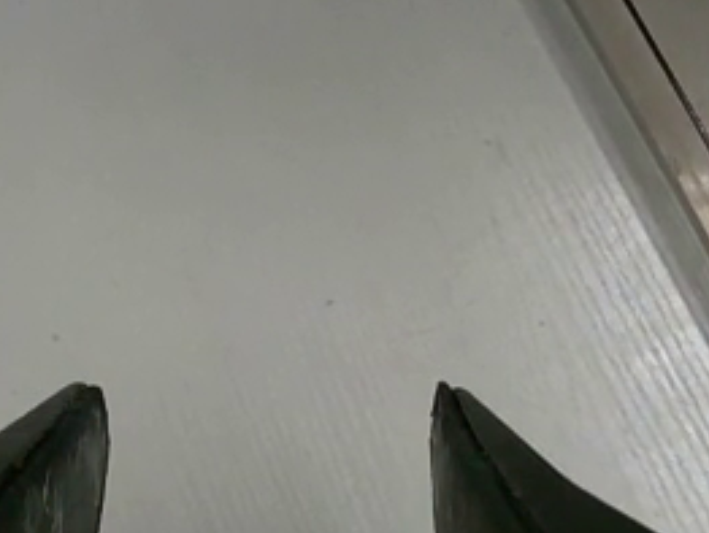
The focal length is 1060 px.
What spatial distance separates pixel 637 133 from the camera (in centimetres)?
36.4

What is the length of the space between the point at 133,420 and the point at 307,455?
0.210ft

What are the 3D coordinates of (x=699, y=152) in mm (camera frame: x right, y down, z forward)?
(115, -38, 359)

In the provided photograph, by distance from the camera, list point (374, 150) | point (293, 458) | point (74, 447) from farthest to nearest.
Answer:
point (374, 150) > point (293, 458) > point (74, 447)

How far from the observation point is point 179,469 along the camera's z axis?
36.3cm

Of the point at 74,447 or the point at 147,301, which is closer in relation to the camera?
the point at 74,447

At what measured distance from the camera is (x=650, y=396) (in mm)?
341

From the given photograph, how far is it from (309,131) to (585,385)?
132 mm

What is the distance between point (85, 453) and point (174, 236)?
25.5 cm

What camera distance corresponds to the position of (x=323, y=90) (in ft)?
1.275

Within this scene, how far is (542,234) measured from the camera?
36.1cm

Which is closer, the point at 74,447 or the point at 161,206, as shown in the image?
the point at 74,447

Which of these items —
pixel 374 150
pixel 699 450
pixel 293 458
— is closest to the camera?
pixel 699 450

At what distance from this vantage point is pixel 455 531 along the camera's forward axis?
0.128 metres

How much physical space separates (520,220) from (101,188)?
0.155 metres

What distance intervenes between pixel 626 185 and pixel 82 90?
0.674ft

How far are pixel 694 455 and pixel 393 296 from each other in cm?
11.0

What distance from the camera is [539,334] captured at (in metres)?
0.353

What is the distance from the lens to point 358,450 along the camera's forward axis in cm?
35.3

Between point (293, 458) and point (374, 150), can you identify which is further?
point (374, 150)

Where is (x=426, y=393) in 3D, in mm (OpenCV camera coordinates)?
(24, 43, 354)

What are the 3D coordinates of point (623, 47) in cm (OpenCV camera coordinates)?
(9.1, -7.4, 36.5)

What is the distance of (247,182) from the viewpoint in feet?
1.262
